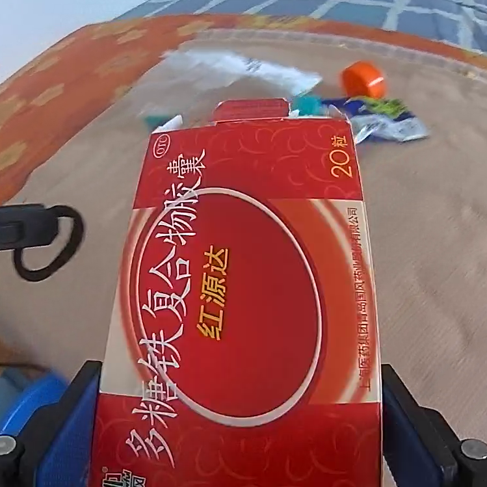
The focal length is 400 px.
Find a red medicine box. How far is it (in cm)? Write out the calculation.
Position in the image: (241, 319)
Edge pixels: (109, 324), (377, 333)
Size in pixels = sqrt((377 - 109)**2 + (333 - 324)**2) = 268 px
Actual size ~ 7.2 cm
Distance from the camera = focal length * actual size / size in pixels = 400 * 7.2 / 268 = 10.7 cm
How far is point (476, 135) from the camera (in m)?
0.336
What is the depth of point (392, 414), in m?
0.086
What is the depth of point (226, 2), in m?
0.813
